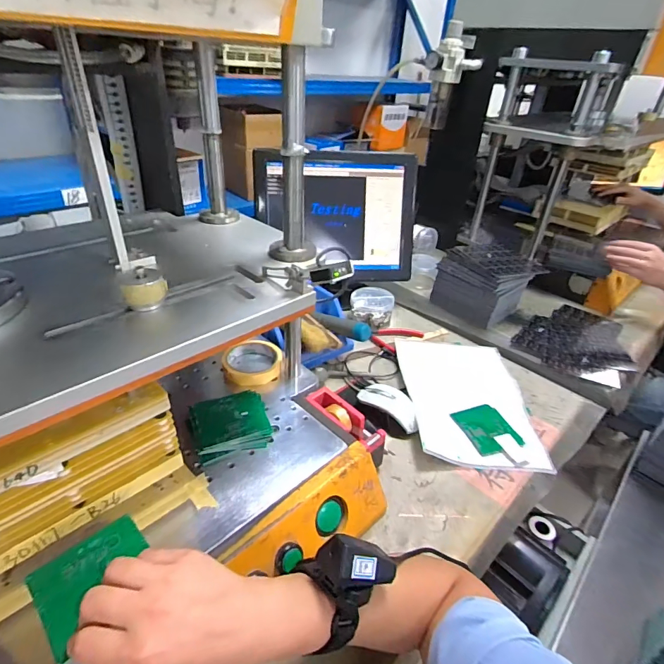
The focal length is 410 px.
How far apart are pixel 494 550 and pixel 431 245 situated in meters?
0.875

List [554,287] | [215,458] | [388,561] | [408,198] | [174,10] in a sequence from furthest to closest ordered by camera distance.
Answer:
[554,287], [408,198], [215,458], [388,561], [174,10]

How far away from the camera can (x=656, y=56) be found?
0.875 meters

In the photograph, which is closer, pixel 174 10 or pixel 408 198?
pixel 174 10

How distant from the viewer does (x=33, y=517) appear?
0.350 m

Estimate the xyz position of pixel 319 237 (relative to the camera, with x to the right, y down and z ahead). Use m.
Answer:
(-0.027, -0.209, 0.902)

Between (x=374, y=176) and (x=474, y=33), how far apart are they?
0.499 metres

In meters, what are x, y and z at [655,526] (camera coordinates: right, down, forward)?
(0.518, 0.313, 0.657)

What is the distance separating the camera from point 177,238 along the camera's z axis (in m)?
0.559

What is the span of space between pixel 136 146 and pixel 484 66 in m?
0.885

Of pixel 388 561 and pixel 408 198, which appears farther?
pixel 408 198

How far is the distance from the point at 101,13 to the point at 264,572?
18.55 inches

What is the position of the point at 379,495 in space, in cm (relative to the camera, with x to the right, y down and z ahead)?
(6.1, 20.9, 52.2)

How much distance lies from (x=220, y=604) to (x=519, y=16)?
1.240 meters

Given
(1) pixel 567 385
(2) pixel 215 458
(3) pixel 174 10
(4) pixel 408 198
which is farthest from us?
(4) pixel 408 198

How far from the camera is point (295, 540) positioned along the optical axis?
441 millimetres

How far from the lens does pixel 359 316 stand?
905mm

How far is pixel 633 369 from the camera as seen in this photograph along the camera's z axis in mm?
810

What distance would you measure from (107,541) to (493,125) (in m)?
1.134

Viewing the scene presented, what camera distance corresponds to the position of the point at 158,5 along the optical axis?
0.827ft

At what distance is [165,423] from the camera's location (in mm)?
410

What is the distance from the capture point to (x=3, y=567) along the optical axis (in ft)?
1.118
